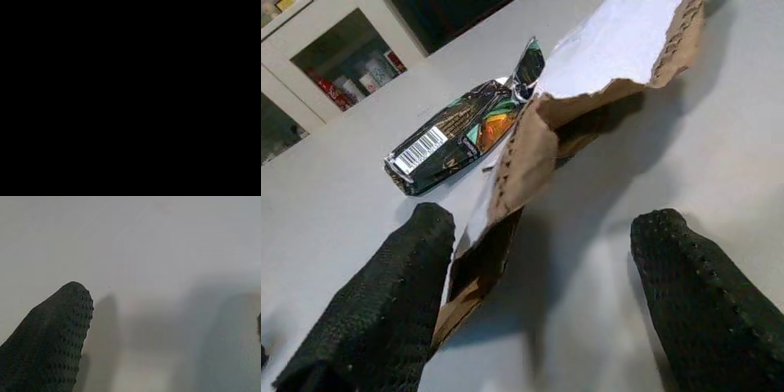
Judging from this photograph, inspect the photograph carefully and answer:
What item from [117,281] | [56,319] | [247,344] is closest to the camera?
[56,319]

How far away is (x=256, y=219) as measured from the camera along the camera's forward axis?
13.1 centimetres

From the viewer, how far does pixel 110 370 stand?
0.108 metres

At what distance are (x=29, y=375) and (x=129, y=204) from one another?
0.137 meters

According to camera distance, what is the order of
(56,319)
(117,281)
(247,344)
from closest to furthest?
1. (56,319)
2. (247,344)
3. (117,281)

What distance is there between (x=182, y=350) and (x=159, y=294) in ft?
0.093

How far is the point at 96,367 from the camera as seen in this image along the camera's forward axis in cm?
11.0

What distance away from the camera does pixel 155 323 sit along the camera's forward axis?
11.3 centimetres

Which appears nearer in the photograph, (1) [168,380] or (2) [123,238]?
(1) [168,380]

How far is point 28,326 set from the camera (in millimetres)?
72

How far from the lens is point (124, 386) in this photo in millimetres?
102

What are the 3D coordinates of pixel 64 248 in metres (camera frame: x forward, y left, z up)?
(0.166, 0.039, 0.027)

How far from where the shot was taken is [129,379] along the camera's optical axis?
0.338 ft

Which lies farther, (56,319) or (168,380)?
(168,380)

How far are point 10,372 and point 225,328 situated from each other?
0.074 metres

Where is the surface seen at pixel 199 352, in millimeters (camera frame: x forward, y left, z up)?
(101, -26, -21)

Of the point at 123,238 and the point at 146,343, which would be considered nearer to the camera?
the point at 146,343

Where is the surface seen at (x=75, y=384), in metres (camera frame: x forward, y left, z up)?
(0.108, 0.020, -0.034)

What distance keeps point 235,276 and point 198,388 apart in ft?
0.165

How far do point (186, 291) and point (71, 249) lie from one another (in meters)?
0.079

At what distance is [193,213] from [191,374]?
91mm

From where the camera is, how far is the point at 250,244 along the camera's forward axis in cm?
12.2

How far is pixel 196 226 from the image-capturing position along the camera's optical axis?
0.141 metres
